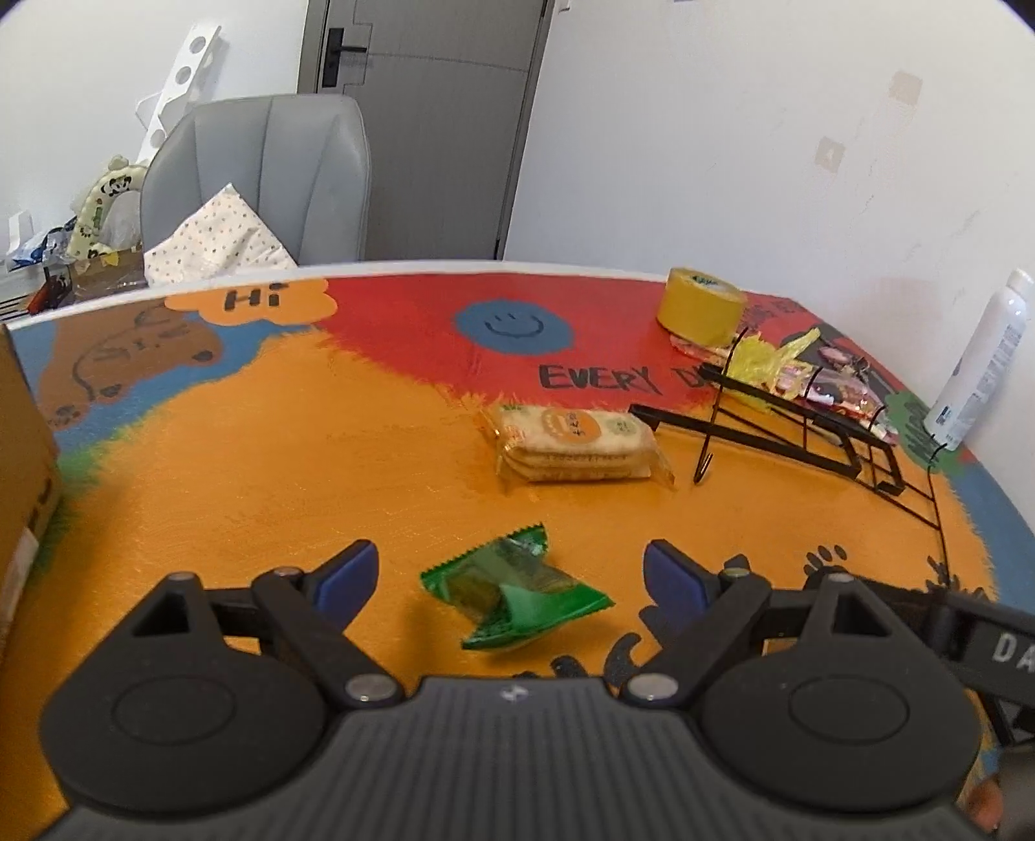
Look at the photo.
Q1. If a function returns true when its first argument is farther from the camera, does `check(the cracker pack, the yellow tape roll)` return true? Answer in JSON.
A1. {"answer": "no"}

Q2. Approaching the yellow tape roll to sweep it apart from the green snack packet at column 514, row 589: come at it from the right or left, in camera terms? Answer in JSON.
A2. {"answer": "left"}

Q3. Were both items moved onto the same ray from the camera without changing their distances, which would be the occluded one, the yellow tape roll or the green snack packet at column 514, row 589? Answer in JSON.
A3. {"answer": "the yellow tape roll"}

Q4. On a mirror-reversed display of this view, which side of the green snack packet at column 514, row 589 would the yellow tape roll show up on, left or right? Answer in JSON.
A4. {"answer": "left"}

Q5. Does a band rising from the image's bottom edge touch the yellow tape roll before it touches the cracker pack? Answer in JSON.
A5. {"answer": "no"}

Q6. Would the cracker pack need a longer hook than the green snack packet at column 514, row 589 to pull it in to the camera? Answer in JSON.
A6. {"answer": "yes"}

